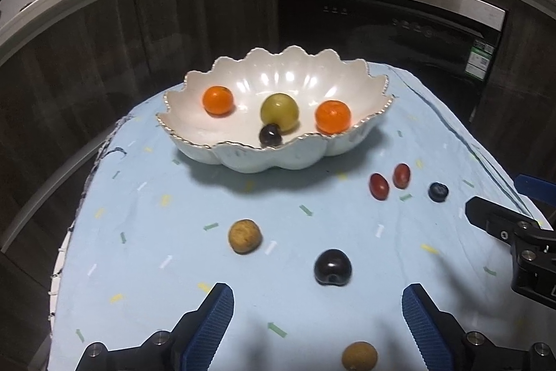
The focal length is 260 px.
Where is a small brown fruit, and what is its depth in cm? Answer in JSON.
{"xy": [245, 236], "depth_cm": 19.8}
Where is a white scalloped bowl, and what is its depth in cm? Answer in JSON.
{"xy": [319, 78], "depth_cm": 35.6}
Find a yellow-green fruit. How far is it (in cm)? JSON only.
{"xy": [279, 110], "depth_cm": 27.6}
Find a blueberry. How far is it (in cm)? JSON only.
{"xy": [437, 191], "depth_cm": 24.4}
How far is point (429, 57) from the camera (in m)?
0.44
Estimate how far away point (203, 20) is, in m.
0.45
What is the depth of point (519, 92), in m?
0.35
